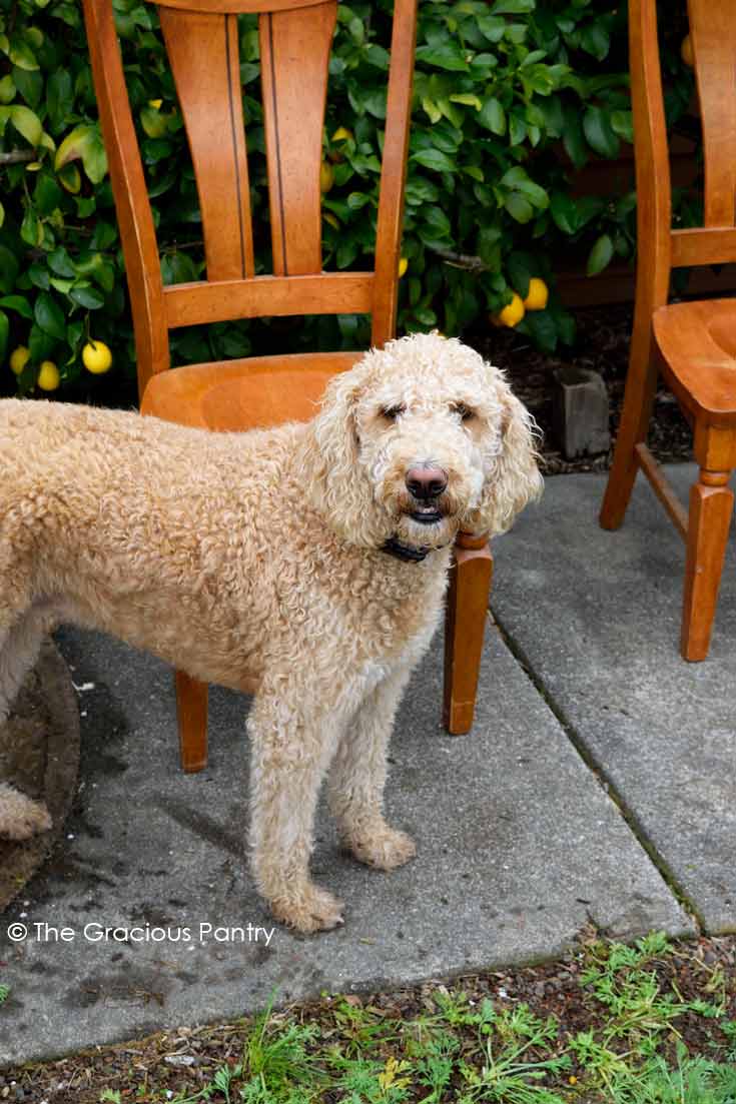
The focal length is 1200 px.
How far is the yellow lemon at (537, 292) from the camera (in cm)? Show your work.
Opposite edges: (536, 277), (536, 310)
Actual size ≈ 11.2 cm
Size in the image = 310 − 277 = 33 px
Distance from the camera = focal length × actual size ÷ size in the image = 1200 × 11.2 ÷ 33 = 407.3 cm
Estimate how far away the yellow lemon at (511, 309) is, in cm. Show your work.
Opposite edges: (522, 299), (501, 325)
Actual size ≈ 11.0 cm
Size in the image = √((522 − 501)² + (325 − 299)²) = 33 px
Distance from the camera = focal length × actual size ÷ size in the image = 1200 × 11.0 ÷ 33 = 400.0 cm
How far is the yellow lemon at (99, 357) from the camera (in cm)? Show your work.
Opposite edges: (96, 340), (96, 375)
Actual size ≈ 10.0 cm
Size in the image = 375 − 340 = 35 px
Distance from the camera = focal length × actual size ÷ size in the image = 1200 × 10.0 ÷ 35 = 342.9 cm
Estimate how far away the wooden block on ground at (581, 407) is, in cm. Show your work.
Opposite edges: (573, 366), (578, 459)
Actual size ≈ 33.7 cm
Size in the image = √((578 − 573)² + (459 − 366)²) = 93 px
Distance from the camera = focal length × actual size ÷ size in the image = 1200 × 33.7 ÷ 93 = 434.8 cm
